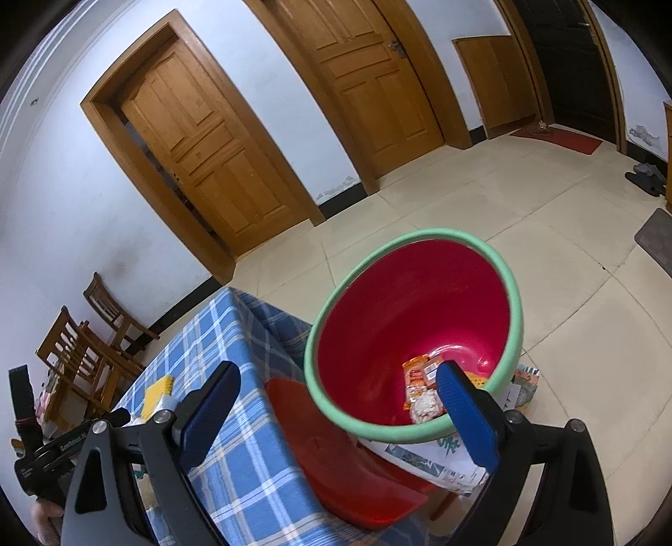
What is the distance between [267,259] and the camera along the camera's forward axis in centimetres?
183.6

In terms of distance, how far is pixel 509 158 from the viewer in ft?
4.159

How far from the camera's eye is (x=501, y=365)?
0.547 feet

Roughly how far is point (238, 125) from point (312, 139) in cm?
55.4

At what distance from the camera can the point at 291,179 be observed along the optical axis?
156.9cm

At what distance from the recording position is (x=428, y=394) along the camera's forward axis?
14.50 inches

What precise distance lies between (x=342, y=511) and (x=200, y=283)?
2073mm

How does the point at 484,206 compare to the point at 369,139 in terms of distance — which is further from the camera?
the point at 369,139

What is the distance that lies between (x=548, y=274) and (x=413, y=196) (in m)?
0.975

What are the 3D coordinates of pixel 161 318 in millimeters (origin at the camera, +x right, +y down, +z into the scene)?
(-1642, 250, 2003)

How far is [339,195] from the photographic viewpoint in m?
1.702

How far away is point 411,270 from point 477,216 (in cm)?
98.7

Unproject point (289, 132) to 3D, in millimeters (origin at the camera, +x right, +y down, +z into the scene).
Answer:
(-298, -998, 1371)

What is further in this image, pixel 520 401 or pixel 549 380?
pixel 549 380

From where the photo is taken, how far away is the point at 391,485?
0.272 m

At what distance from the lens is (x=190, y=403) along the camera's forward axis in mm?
75

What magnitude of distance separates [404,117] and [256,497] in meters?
2.210

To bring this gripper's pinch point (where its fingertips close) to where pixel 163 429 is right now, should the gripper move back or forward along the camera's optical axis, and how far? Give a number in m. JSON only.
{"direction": "back", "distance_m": 0.070}

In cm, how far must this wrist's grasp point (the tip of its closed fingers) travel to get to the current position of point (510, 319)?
15.9

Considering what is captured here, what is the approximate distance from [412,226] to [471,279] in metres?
1.050

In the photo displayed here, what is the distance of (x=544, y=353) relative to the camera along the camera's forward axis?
547mm

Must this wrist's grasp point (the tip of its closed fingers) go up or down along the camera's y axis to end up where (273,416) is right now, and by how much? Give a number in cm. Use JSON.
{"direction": "down", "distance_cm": 8.6}

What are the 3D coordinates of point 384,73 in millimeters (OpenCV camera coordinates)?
(357, -1627, 1381)

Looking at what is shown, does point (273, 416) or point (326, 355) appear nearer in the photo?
point (273, 416)

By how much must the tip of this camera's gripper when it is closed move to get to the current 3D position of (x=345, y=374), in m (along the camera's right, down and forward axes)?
(0.011, 0.078, 0.214)

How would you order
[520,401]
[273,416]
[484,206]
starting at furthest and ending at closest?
[484,206] > [520,401] > [273,416]

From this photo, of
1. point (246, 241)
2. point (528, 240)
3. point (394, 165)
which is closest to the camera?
point (528, 240)
